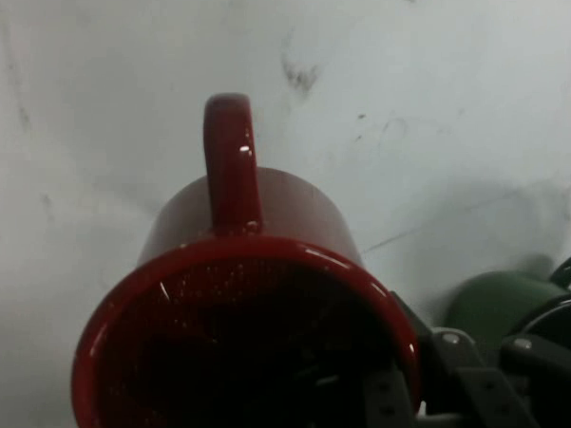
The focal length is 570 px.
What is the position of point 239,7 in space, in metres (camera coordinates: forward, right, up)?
(0.296, -0.023, 0.106)

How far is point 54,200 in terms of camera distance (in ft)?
0.995

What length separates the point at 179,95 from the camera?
30.1cm

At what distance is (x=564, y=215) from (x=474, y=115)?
0.079 metres

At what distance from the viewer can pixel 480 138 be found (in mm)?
317

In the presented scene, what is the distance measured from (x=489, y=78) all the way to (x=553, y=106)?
40 millimetres

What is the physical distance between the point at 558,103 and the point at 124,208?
242 mm

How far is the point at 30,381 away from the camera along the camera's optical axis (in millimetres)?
316

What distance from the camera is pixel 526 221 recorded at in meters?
0.326

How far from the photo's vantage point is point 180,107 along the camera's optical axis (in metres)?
0.302

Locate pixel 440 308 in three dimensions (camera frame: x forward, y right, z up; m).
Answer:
(0.331, 0.089, -0.055)

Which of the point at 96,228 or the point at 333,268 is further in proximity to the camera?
the point at 96,228

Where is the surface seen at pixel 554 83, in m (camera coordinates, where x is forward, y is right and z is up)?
(0.315, 0.147, 0.071)

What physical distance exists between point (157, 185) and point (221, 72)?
69 mm

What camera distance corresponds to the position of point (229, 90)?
302 mm

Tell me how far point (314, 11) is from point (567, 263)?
196 millimetres

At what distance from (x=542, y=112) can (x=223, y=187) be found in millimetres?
251

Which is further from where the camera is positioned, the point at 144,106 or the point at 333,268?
the point at 144,106

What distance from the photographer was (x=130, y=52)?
0.296 m

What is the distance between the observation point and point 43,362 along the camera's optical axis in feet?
1.033
